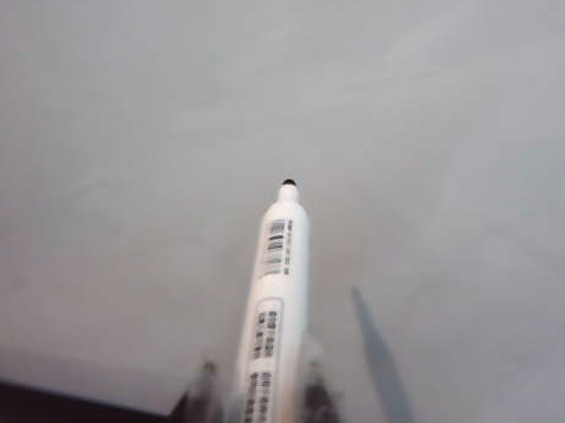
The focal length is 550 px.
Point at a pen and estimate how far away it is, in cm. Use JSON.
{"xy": [276, 293], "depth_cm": 12.8}
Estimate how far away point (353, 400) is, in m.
0.32
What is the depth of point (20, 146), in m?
0.65
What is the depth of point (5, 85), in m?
0.63
